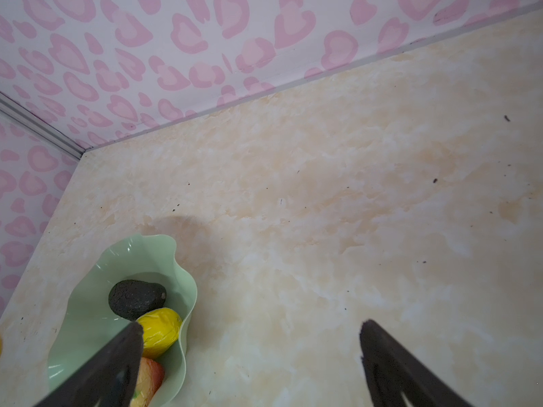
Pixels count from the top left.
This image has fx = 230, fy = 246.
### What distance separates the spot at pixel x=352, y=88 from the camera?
Its depth is about 36.1 cm.

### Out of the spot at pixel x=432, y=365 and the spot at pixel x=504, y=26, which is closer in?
The spot at pixel x=432, y=365.

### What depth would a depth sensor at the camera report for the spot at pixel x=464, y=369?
Maybe 19.7 cm.

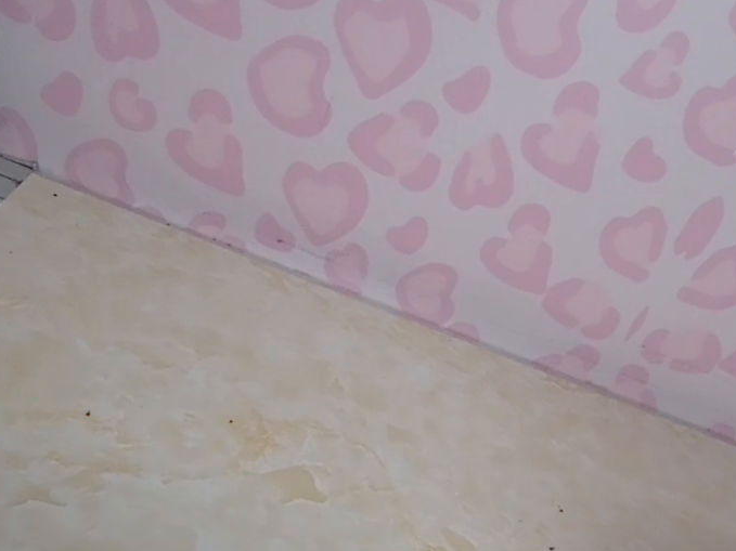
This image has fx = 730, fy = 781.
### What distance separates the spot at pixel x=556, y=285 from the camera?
Its depth is about 66.0 cm.

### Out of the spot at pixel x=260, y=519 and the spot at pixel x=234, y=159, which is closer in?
The spot at pixel x=260, y=519.

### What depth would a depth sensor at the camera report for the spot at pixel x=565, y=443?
Maybe 58.2 cm.

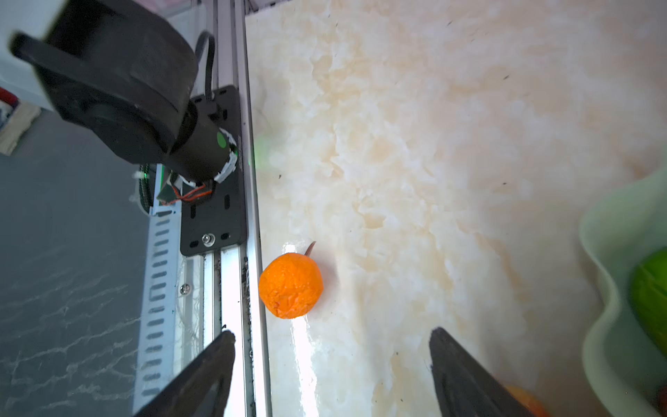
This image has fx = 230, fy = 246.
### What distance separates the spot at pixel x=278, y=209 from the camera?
Its depth is about 24.6 cm.

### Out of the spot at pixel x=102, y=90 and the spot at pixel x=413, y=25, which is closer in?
The spot at pixel x=102, y=90.

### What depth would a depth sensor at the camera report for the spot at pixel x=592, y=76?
Maybe 22.4 cm.

